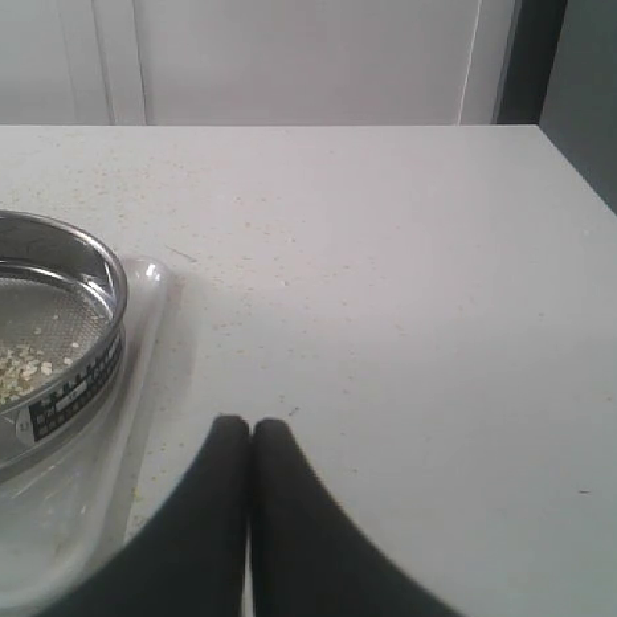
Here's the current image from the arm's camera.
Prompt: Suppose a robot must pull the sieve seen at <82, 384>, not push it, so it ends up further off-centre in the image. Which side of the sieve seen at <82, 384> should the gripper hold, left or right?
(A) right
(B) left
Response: (B)

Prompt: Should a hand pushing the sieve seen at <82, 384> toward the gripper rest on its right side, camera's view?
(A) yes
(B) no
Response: (B)

